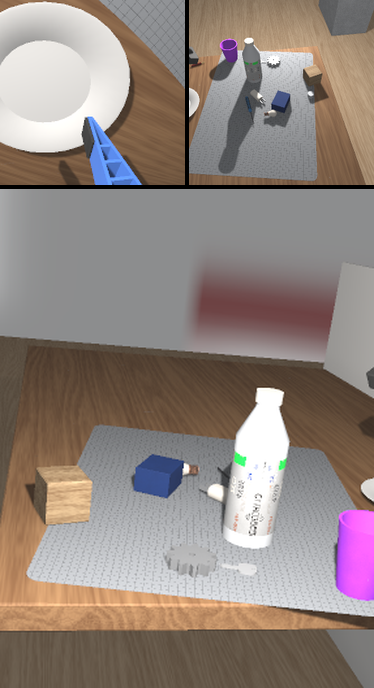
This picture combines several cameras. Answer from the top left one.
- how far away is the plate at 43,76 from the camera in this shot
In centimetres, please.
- Approximately 19.0 cm
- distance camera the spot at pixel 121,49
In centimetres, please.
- Approximately 17.8 cm
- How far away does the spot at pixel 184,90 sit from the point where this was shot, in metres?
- Approximately 0.235 m
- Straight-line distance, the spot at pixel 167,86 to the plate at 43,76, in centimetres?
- Approximately 13.2 cm
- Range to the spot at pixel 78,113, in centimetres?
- Approximately 21.8 cm
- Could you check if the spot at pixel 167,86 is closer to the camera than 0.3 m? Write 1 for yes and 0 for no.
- 1
